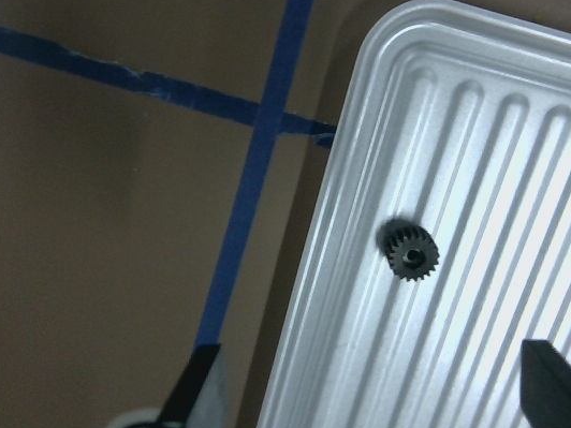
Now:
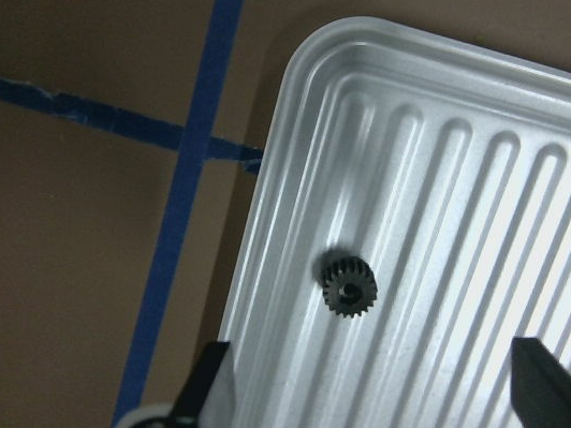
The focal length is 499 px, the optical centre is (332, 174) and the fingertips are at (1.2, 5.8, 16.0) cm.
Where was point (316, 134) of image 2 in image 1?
[382, 110]
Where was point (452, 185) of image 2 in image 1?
[508, 157]
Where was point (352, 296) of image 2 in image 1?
[415, 261]
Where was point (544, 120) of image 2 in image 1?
out of view
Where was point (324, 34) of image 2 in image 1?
[396, 15]
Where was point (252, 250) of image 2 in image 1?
[323, 219]
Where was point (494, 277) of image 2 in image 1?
[545, 243]
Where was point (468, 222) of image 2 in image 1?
[522, 192]
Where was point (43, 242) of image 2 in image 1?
[125, 213]
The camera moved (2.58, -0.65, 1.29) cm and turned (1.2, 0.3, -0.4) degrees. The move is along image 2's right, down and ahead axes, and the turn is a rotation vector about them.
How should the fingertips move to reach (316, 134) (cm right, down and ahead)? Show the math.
In image 1: (382, 110)
Lens distortion: small
Without the rotation = (382, 110) rotated by (-1.2, -0.3, 0.4) degrees = (380, 121)
Shift in x = 380 − 316 = 64 px
Pixels from centre = 380 − 332 = 48 px
Depth = (focal length × move right − pixels from centre × move ahead) ÷ shift = (499 × 2.58 − 48 × 1.29) ÷ 64 = (1287.42 − 61.92) ÷ 64 = 1225.5 ÷ 64 = 19.1 cm
Right of the camera = (x − centre x) × depth ÷ focal length = (316 − 332) × 19.1 ÷ 499 = -0.6 cm
Down from the camera = (y − centre y) × depth ÷ focal length = (134 − 174) × 19.1 ÷ 499 = -1.5 cm
Offset = (right, down, depth) − fingertips = (-0.6, -1.5, 19.1) − (1.2, 5.8, 16.0) = (-1.8, -7.3, 3.1) cm
Between the fingers? no
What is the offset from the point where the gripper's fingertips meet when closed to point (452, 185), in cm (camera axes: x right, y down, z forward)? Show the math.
In image 1: (508, 157)
Lens distortion: small
Without the rotation = (508, 157) rotated by (-1.2, -0.3, 0.4) degrees = (505, 169)
Shift in x = 505 − 452 = 53 px
Pixels from centre = 505 − 332 = 173 px
Depth = (focal length × move right − pixels from centre × move ahead) ÷ shift = (499 × 2.58 − 173 × 1.29) ÷ 53 = (1287.42 − 223.17) ÷ 53 = 1064.25 ÷ 53 = 20.1 cm
Right of the camera = (x − centre x) × depth ÷ focal length = (452 − 332) × 20.1 ÷ 499 = 4.8 cm
Down from the camera = (y − centre y) × depth ÷ focal length = (185 − 174) × 20.1 ÷ 499 = 0.4 cm
Offset = (right, down, depth) − fingertips = (4.8, 0.4, 20.1) − (1.2, 5.8, 16.0) = (3.6, -5.4, 4.1) cm
Between the fingers? no
